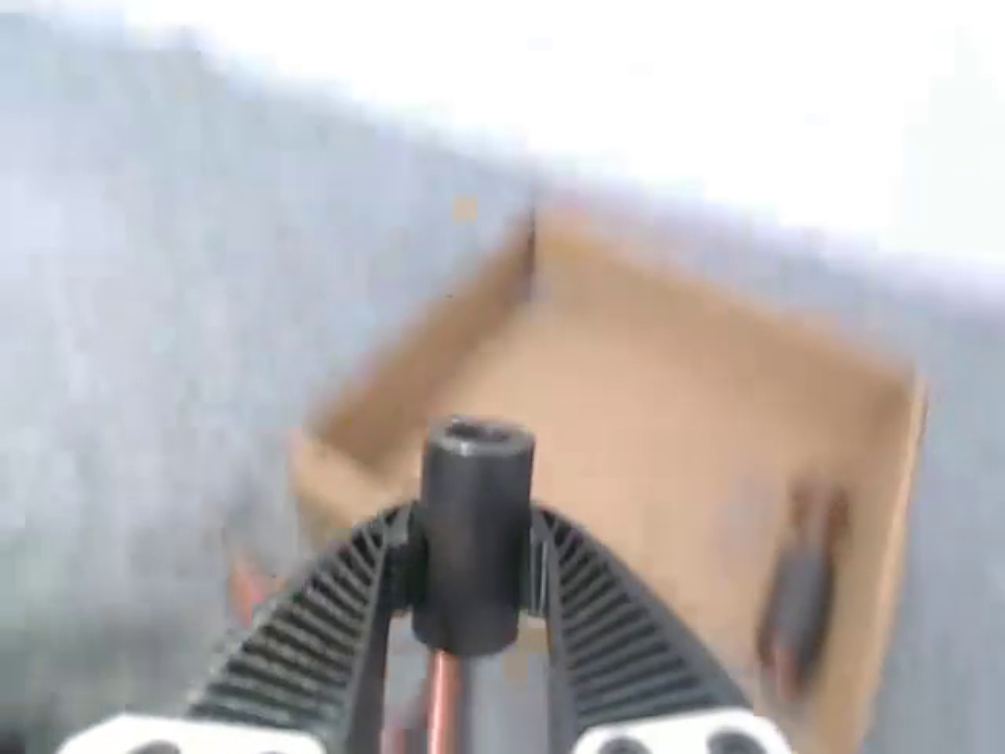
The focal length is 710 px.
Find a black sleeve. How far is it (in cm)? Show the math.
Pixel: (475, 527)
Edge pixels: (425, 536), (530, 539)
Apparent size = √((530 − 425)² + (539 − 536)²) = 105 px
Actual size ≈ 1.8 cm
Depth = focal length × actual size / apparent size = 710 × 1.8 / 105 = 12.2 cm
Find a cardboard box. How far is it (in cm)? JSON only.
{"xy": [660, 395], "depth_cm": 28.3}
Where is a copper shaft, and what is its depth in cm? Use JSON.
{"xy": [448, 691], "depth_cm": 19.4}
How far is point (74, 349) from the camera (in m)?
0.279
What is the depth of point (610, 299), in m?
0.292
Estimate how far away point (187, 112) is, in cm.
41.6
